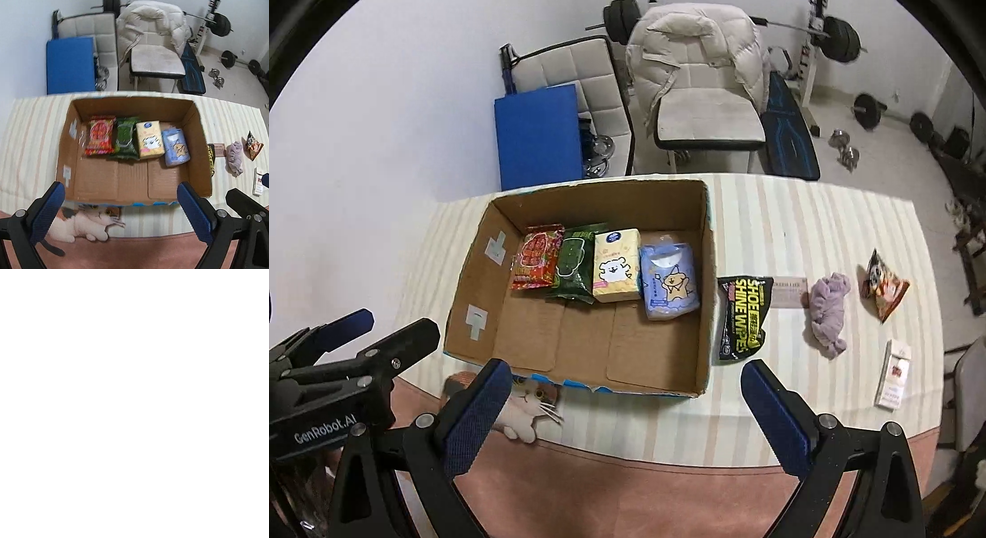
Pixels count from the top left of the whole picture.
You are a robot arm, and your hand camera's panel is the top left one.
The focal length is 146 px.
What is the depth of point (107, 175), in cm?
37.7
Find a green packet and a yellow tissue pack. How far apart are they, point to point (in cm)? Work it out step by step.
Green packet: pixel (124, 137), depth: about 36.9 cm
Yellow tissue pack: pixel (148, 140), depth: about 36.3 cm
Offset across the image: about 6.0 cm
Depth offset = 36.9 - 36.3 = 0.6 cm
Straight-line distance = sqrt(offset across the image^2 + depth offset^2) = sqrt(6.0^2 + 0.6^2) = 6.0 cm
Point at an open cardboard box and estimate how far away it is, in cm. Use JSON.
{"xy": [201, 145], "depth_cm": 31.3}
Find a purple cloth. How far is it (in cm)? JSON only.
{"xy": [233, 156], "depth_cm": 35.9}
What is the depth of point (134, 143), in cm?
38.1
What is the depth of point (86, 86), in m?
0.784
